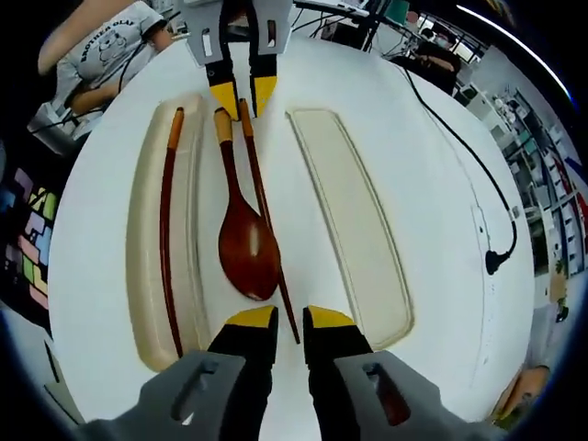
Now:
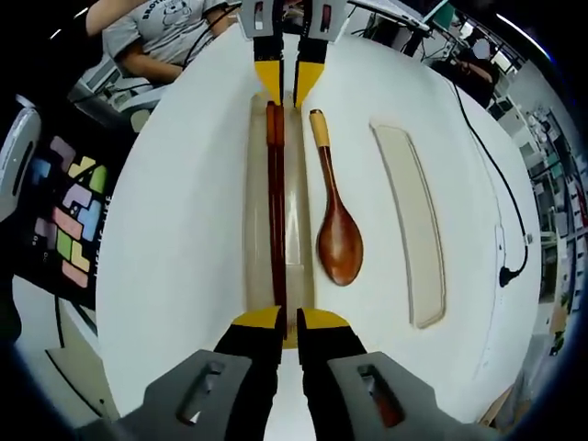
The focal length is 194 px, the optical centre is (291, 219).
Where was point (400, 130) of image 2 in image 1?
[325, 111]
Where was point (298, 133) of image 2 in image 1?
[198, 134]
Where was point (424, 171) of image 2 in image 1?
[361, 152]
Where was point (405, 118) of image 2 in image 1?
[336, 100]
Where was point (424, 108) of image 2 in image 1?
[363, 89]
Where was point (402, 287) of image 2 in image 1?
[338, 300]
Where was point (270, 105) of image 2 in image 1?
[177, 112]
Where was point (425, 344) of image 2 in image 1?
hidden
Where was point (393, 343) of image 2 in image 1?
hidden
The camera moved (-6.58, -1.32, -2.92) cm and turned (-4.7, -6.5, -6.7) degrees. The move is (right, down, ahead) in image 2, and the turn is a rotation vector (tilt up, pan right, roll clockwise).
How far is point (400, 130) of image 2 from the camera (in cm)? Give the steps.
Same point in image 1: (325, 111)
Lens distortion: too large to triangulate
Depth: about 20.5 cm
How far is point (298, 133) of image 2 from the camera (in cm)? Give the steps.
Same point in image 1: (198, 134)
Lens distortion: too large to triangulate
Depth: about 18.5 cm
